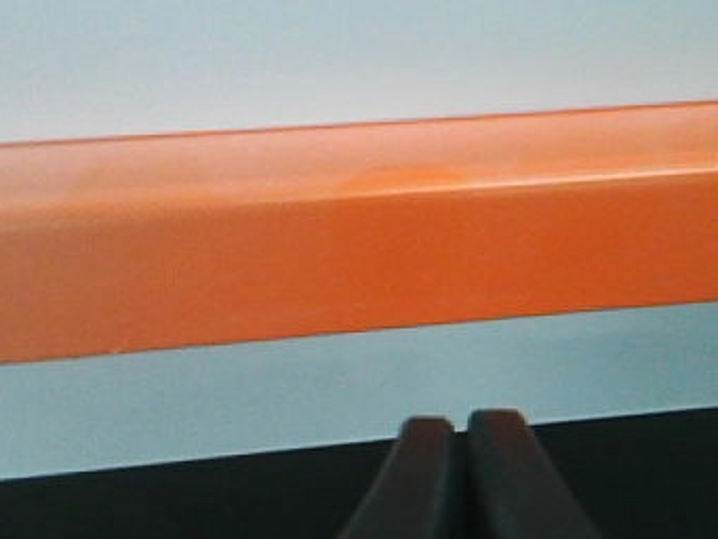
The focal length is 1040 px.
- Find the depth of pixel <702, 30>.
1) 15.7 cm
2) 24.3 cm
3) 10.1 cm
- 1
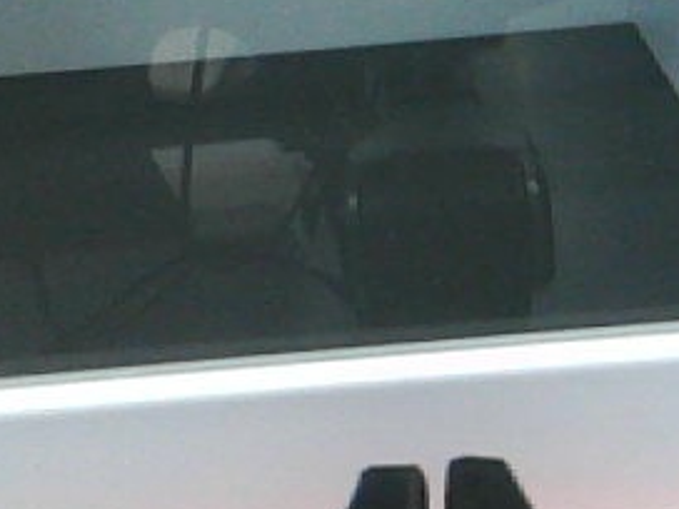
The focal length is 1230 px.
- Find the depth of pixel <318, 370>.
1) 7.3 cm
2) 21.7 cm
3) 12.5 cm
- 2
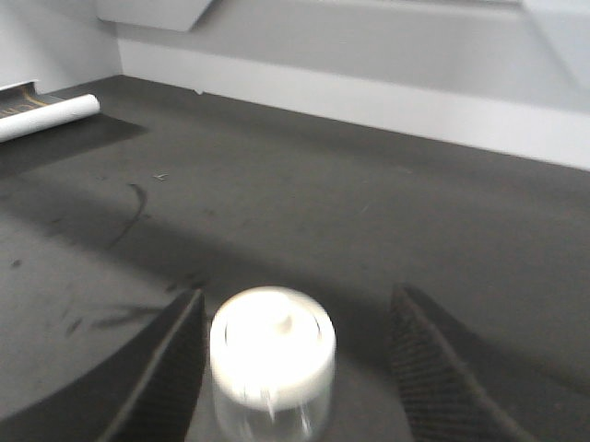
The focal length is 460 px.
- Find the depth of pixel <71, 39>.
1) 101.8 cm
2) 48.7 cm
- 1
